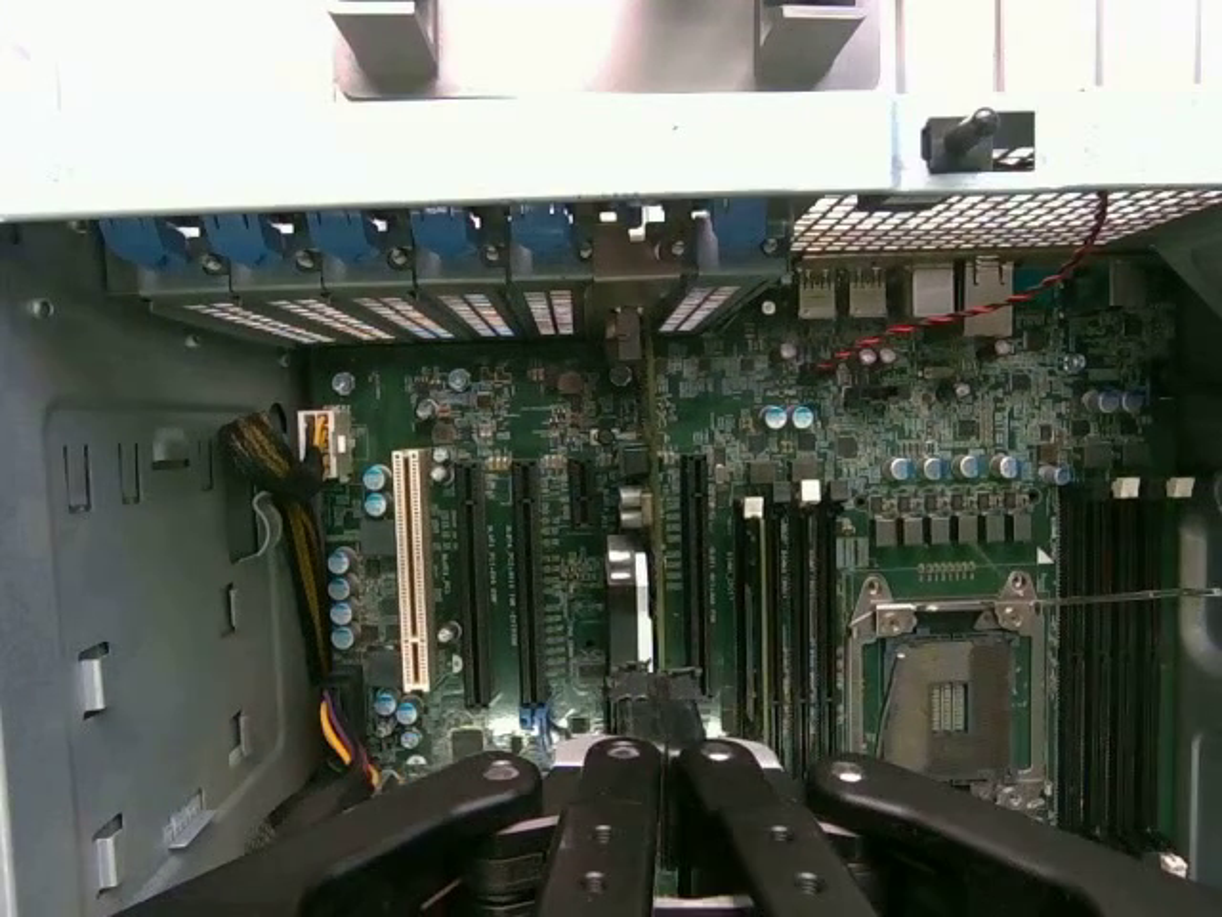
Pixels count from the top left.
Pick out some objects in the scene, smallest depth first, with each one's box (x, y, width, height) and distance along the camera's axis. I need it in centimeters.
1. blue plastic clip: [99, 218, 90, 51]; 15.1 cm
2. blue plastic clip: [204, 214, 82, 53]; 15.2 cm
3. blue plastic clip: [307, 210, 73, 52]; 15.2 cm
4. black cable bundle: [218, 413, 112, 271]; 20.4 cm
5. black RAM slot: [733, 501, 31, 238]; 25.9 cm
6. white PCI slot: [391, 449, 41, 243]; 26.3 cm
7. blue capacitor: [361, 464, 30, 27]; 26.7 cm
8. blue capacitor: [363, 491, 27, 27]; 26.7 cm
9. blue capacitor: [327, 577, 24, 25]; 26.8 cm
10. black RAM slot: [680, 455, 32, 240]; 27.0 cm
11. black RAM slot: [512, 460, 36, 245]; 27.0 cm
12. blue capacitor: [372, 690, 25, 26]; 27.1 cm
13. blue capacitor: [395, 699, 25, 27]; 27.2 cm
14. black expansion slot: [454, 462, 41, 245]; 27.4 cm
15. black RAM slot: [808, 502, 34, 255]; 28.1 cm
16. green computer motherboard: [311, 267, 865, 560]; 28.2 cm
17. black expansion slot: [1058, 485, 116, 367]; 28.6 cm

